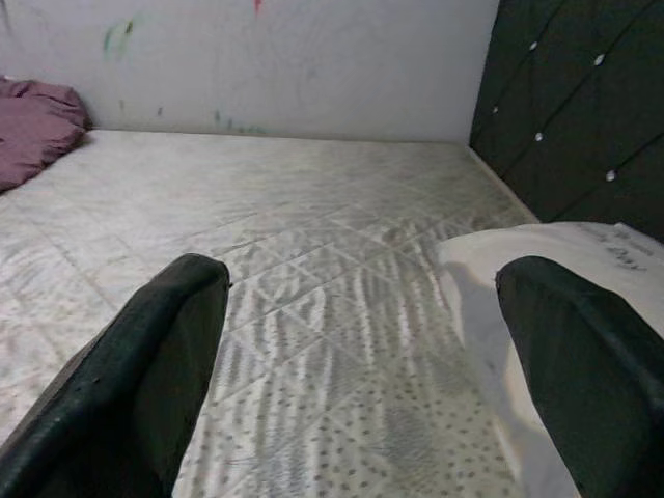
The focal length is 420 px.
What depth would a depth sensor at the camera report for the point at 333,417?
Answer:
51.8 centimetres
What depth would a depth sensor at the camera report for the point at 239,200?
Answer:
100.4 centimetres
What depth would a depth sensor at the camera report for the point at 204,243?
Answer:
84.1 centimetres
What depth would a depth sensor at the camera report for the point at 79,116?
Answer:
131.7 centimetres
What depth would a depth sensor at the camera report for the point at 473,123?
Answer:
137.3 centimetres
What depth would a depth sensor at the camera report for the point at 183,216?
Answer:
92.7 centimetres
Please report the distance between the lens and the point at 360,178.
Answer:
114.7 centimetres
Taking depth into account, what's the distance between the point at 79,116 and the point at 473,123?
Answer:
124.3 centimetres
